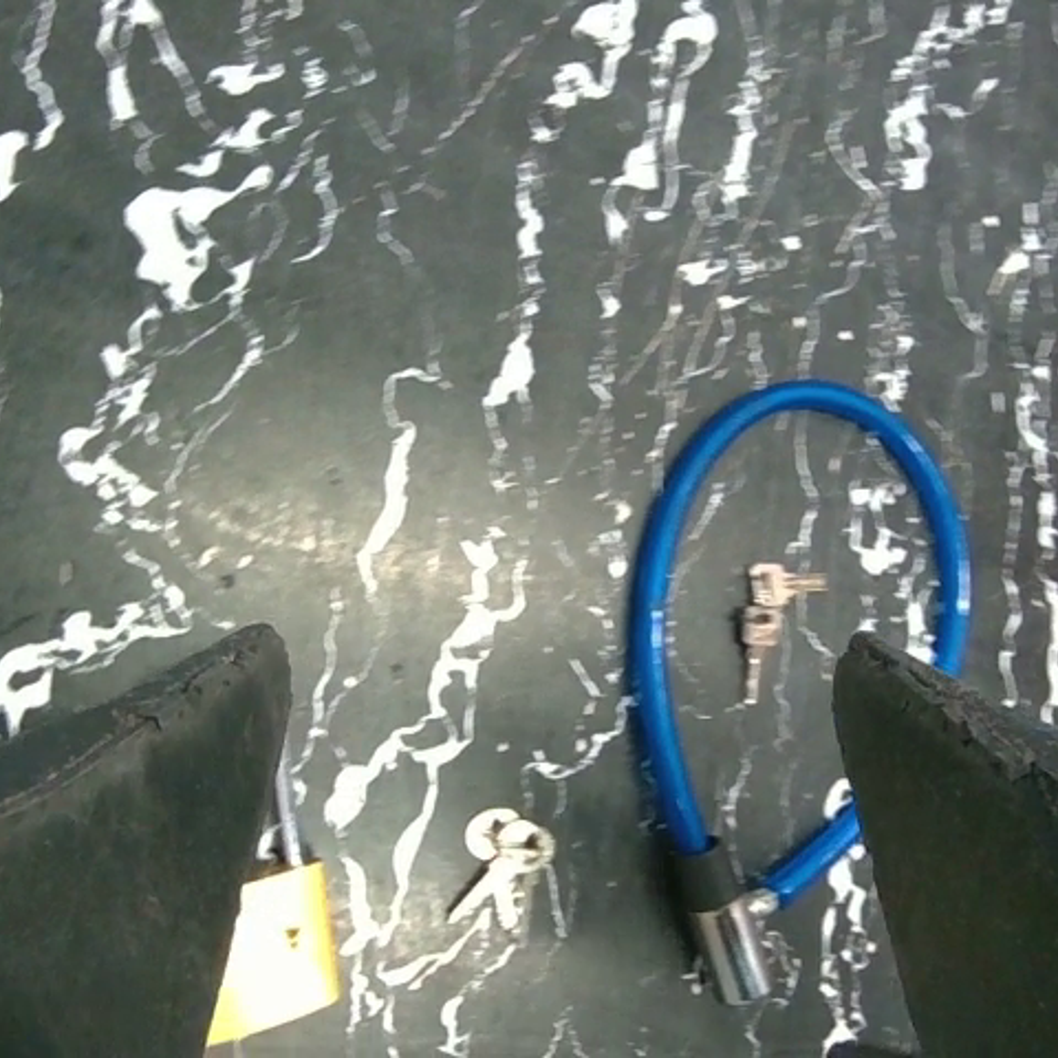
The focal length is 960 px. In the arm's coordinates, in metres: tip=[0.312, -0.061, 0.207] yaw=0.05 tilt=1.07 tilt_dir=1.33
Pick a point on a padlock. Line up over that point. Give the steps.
Padlock: pixel (283, 981)
Where the gripper would land: (302, 654)
Error right in the image: about -0.006 m
Error up in the image: about -0.101 m
Image right, in the arm's axes = (cos(yaw), sin(yaw)) = (cos(0.05), sin(0.05)) = (0.999, 0.050)
Image up, in the arm's axes = (-sin(yaw), cos(yaw)) = (-0.050, 0.999)
Move = error right * image right + error up * image up = -0.006 * (0.999, 0.050) + (-0.101) * (-0.050, 0.999) = (-0.001, -0.101) m
Target = tip + move = (0.312, -0.061) + (-0.001, -0.101) = (0.311, -0.162) m
Distance to move = sqrt((-0.001)^2 + (-0.101)^2) = 0.101 m
Lined up before moving (within 0.02 m)? 0.101 >= 0.02, so no
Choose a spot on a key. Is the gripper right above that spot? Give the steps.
Key: pixel (774, 583)
Where the gripper would land: (302, 654)
Error right in the image: about 0.193 m
Error up in the image: about 0.030 m
Image right, in the arm's axes = (cos(yaw), sin(yaw)) = (cos(0.05), sin(0.05)) = (0.999, 0.050)
Image up, in the arm's axes = (-sin(yaw), cos(yaw)) = (-0.050, 0.999)
Move = error right * image right + error up * image up = 0.193 * (0.999, 0.050) + 0.030 * (-0.050, 0.999) = (0.191, 0.040) m
Target = tip + move = (0.312, -0.061) + (0.191, 0.040) = (0.503, -0.021) m
Distance to move = sqrt(0.191^2 + 0.040^2) = 0.195 m
Lined up (within 0.02 m)? 0.195 >= 0.02, so no
